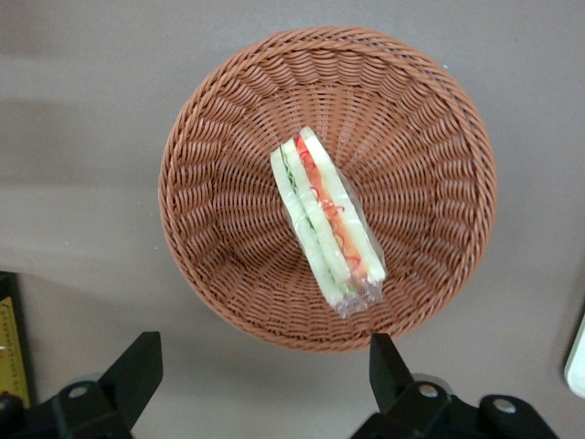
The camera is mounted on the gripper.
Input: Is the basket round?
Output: Yes, it is.
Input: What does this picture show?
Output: A sandwich in clear wrapping lies in a round brown woven basket on a grey surface, with black gripper parts at the bottom edge.
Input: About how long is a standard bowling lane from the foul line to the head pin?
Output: About 18 metres (60 feet)
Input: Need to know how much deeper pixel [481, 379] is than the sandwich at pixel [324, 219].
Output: 145 mm.
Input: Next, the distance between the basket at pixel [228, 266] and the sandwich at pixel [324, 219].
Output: 142 mm.
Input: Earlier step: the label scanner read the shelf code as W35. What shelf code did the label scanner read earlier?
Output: W35
